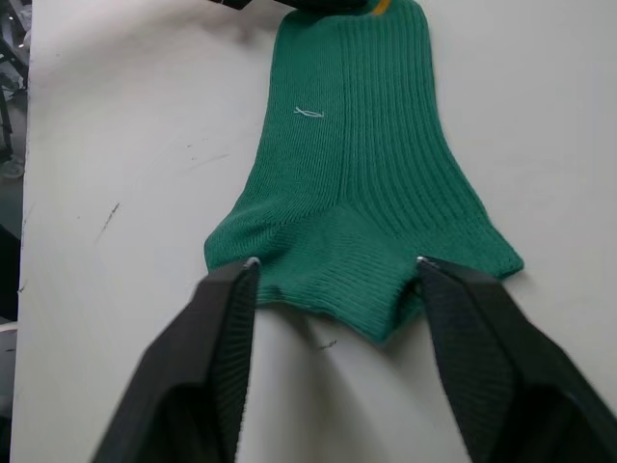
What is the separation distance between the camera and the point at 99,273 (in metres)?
0.160

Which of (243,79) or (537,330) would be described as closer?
(537,330)

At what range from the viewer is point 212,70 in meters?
0.229

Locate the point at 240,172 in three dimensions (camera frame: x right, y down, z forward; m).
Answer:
(-0.030, -0.026, 0.169)

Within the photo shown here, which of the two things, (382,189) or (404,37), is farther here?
(404,37)

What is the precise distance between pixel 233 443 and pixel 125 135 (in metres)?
0.188

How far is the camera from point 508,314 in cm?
6.8

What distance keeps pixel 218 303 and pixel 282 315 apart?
55 mm

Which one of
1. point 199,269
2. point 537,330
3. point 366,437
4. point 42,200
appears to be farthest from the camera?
point 42,200

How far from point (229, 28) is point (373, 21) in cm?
10.3

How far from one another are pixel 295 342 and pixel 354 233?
0.044 meters

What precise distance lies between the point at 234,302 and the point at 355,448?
0.061 meters

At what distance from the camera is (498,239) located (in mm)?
120

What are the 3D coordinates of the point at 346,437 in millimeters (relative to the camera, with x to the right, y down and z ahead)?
(11, 59, 106)

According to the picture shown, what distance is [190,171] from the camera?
179 millimetres

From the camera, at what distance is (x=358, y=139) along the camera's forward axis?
0.166m

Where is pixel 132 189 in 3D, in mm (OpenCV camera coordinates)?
(-86, -19, 184)

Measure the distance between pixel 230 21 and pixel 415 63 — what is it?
0.144 metres

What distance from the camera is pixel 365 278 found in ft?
0.398

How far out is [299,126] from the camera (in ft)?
0.573

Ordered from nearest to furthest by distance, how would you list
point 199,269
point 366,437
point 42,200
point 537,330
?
1. point 537,330
2. point 366,437
3. point 199,269
4. point 42,200

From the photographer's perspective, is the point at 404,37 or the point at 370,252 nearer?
the point at 370,252

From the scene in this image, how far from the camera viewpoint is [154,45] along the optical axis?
0.266 meters
